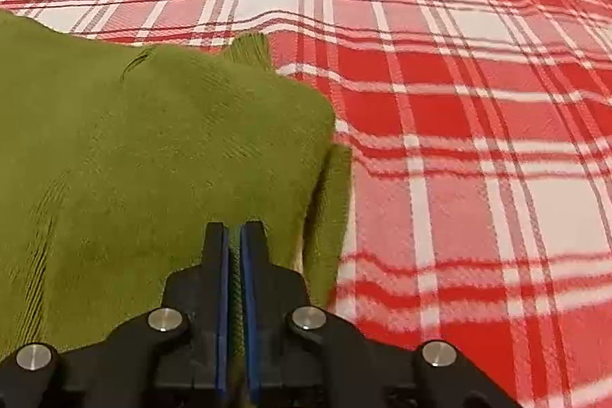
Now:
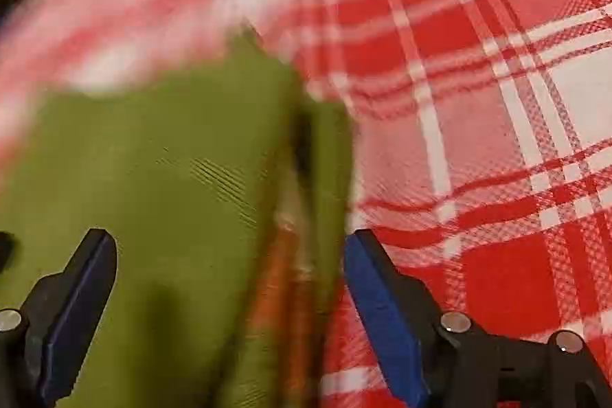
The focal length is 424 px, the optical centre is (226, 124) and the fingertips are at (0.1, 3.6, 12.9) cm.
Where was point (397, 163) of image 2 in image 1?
[384, 222]
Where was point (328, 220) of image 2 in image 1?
[325, 264]
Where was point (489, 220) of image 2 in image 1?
[466, 298]
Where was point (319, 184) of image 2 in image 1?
[320, 227]
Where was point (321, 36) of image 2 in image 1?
[320, 77]
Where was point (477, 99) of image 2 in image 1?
[463, 186]
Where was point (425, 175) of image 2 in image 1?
[409, 241]
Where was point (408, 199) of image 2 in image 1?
[391, 260]
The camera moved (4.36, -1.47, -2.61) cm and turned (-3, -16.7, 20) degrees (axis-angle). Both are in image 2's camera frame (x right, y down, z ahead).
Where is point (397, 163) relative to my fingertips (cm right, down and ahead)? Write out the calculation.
Same point in image 1: (384, 222)
Lens distortion: large, but it mostly cancels out here
With the camera's turn undone = (384, 222) rotated by (3, 16.7, -20) degrees = (569, 121)
Parallax in x = 569 − 397 = 172 px
Pixels from centre = 569 − 226 = 343 px
Depth = (focal length × move right − pixels from centre × move ahead) / parallax = (424 × 4.36 − 343 × (-2.61)) / 172 = (1848.64 − (-895.23)) / 172 = 2743.87 / 172 = 16.0 cm
Right of the camera ≈ 6.8 cm
Down from the camera ≈ 1.6 cm
From the fingertips = (right, down, depth) − fingertips = (6.8, 1.6, 16.0) − (0.1, 3.6, 12.9) = (6.7, -2.0, 3.1) cm
Would closing now pinch that exact spot? no
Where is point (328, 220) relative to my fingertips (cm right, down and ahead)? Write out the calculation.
Same point in image 1: (325, 264)
Lens distortion: small
With the camera's turn undone = (325, 264) rotated by (3, 16.7, -20) degrees = (510, 187)
Parallax in x = 510 − 328 = 182 px
Pixels from centre = 510 − 226 = 284 px
Depth = (focal length × move right − pixels from centre × move ahead) / parallax = (424 × 4.36 − 284 × (-2.61)) / 182 = (1848.64 − (-741.24)) / 182 = 2589.88 / 182 = 14.2 cm
Right of the camera = (x − centre x) × depth / focal length = (328 − 226) × 14.2 / 424 = 3.4 cm
Down from the camera = (y − centre y) × depth / focal length = (220 − 124) × 14.2 / 424 = 3.2 cm
From the fingertips = (right, down, depth) − fingertips = (3.4, 3.2, 14.2) − (0.1, 3.6, 12.9) = (3.3, -0.4, 1.3) cm
Would closing now pinch that exact spot? maybe
